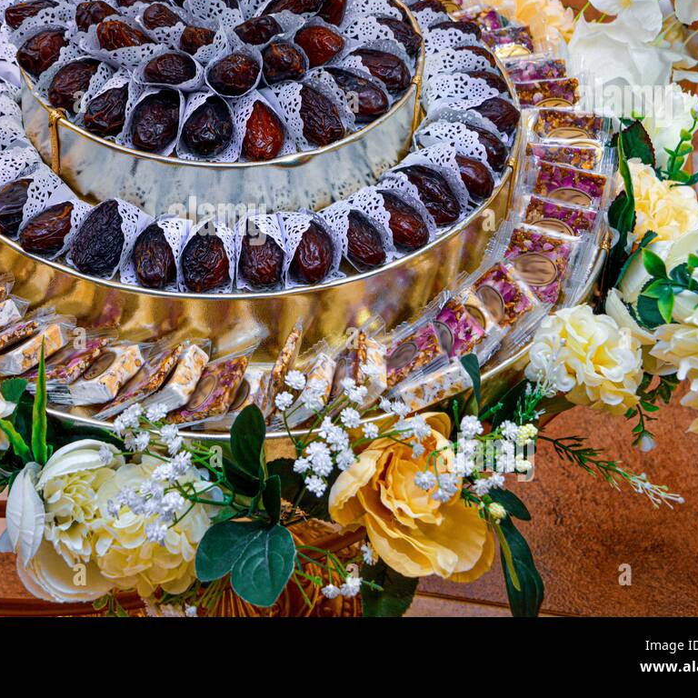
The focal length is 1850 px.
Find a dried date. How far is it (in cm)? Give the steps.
Location: (99, 241)
Endpoints: (88, 274), (112, 199)
Span in pixels = sqrt((112 - 88)^2 + (274 - 199)^2) = 79 px
Actual span ≈ 4.1 cm
Distance = focal length * actual span / span in pixels = 1850 * 4.1 / 79 = 96.0 cm
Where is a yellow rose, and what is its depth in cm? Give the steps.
Location: (413, 509)
Endpoints: (360, 453), (478, 576)
Span in pixels = sqrt((478 - 360)^2 + (576 - 453)^2) = 170 px
Actual span ≈ 8.4 cm
Distance = focal length * actual span / span in pixels = 1850 * 8.4 / 170 = 91.4 cm
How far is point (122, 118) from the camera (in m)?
1.00
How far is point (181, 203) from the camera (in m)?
1.00
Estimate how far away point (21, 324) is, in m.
0.98
